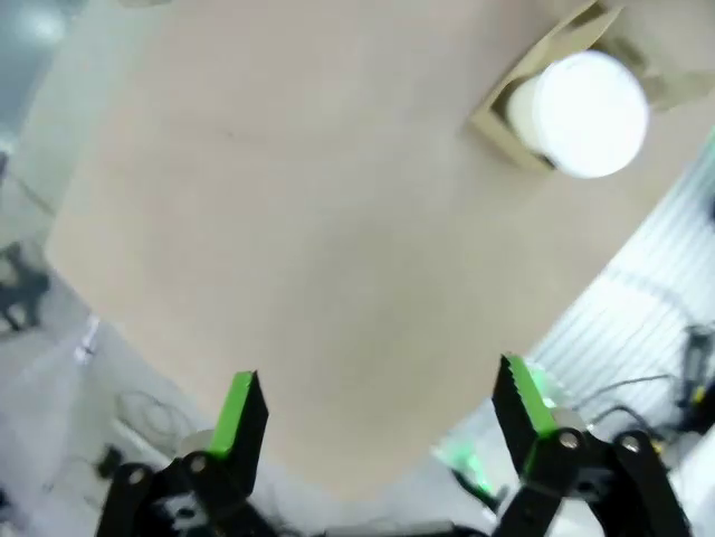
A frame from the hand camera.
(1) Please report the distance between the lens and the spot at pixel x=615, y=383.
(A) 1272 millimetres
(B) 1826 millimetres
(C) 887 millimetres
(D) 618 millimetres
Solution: (D) 618 millimetres
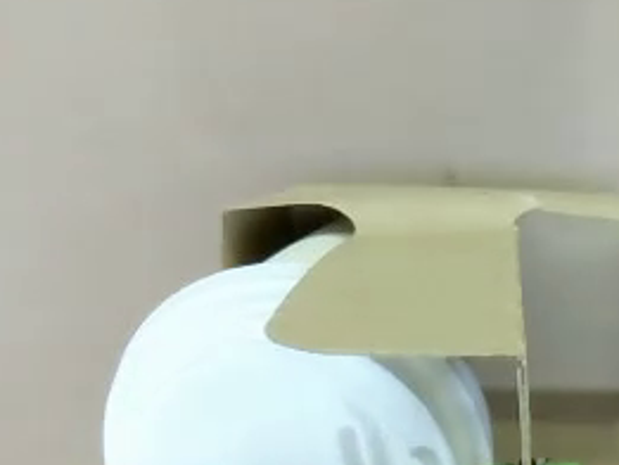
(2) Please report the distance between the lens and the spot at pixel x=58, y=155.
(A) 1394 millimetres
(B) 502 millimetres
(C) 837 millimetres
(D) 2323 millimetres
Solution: (B) 502 millimetres
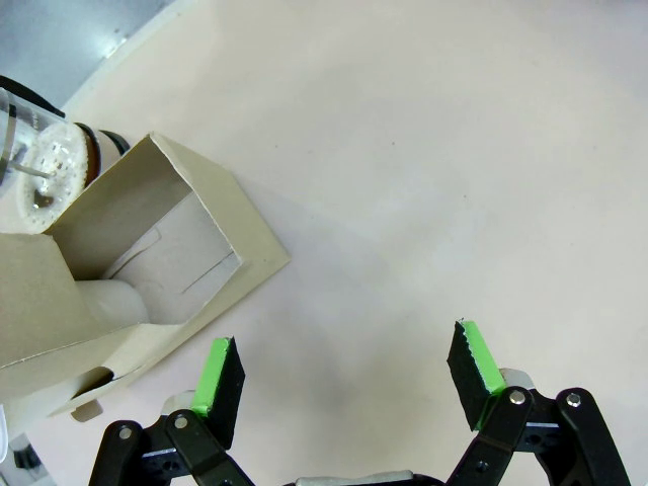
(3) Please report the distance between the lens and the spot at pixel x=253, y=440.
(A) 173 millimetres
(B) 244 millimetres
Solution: (B) 244 millimetres
